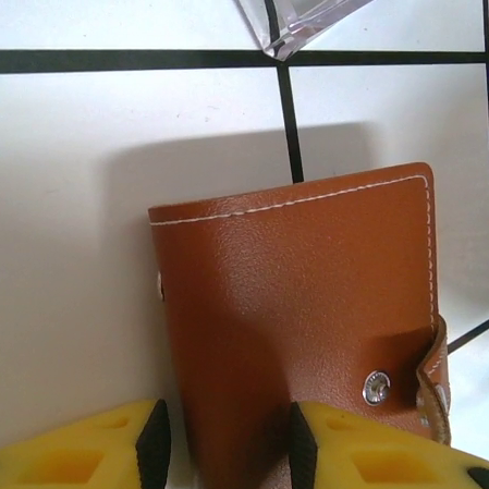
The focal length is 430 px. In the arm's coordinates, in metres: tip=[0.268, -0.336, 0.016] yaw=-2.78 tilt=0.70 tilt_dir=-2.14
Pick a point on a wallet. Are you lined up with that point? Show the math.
Wallet: pixel (300, 316)
Spot straight below the gripper: (227, 420)
Offset right in the image ≈ 0.011 m
Offset up in the image ≈ 0.024 m
Image right, in the arm's axes = (cos(yaw), sin(yaw)) = (cos(-2.78), sin(-2.78)) = (-0.935, -0.354)
Image up, in the arm's axes = (-sin(yaw), cos(yaw)) = (0.354, -0.935)
Move = offset right × image right + offset up × image up = 0.011 × (-0.935, -0.354) + 0.024 × (0.354, -0.935) = (-0.002, -0.026) m
Target = tip + move = (0.268, -0.336) + (-0.002, -0.026) = (0.266, -0.362) m
Distance to move = √((-0.002)² + (-0.026)²) = 0.026 m
Lined up (within 0.02 m)? 0.026 ≥ 0.02, so no
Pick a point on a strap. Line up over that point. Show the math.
Strap: pixel (436, 376)
Spot straight below the gripper: (227, 420)
Offset right in the image ≈ 0.053 m
Offset up in the image ≈ 0.005 m
Image right, in the arm's axes = (cos(yaw), sin(yaw)) = (cos(-2.78), sin(-2.78)) = (-0.935, -0.354)
Image up, in the arm's axes = (-sin(yaw), cos(yaw)) = (0.354, -0.935)
Move = offset right × image right + offset up × image up = 0.053 × (-0.935, -0.354) + 0.005 × (0.354, -0.935) = (-0.048, -0.023) m
Target = tip + move = (0.268, -0.336) + (-0.048, -0.023) = (0.220, -0.359) m
Distance to move = √((-0.048)² + (-0.023)²) = 0.053 m
Lined up before moving (within 0.02 m)? 0.053 ≥ 0.02, so no
